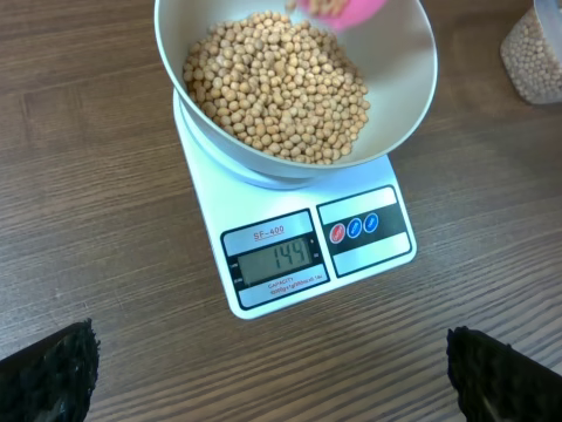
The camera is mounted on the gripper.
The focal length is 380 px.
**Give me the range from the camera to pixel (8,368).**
2.7 inches

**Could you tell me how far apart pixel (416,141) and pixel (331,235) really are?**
5.1 inches

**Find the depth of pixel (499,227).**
13.2 inches

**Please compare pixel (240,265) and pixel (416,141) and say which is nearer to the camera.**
pixel (240,265)

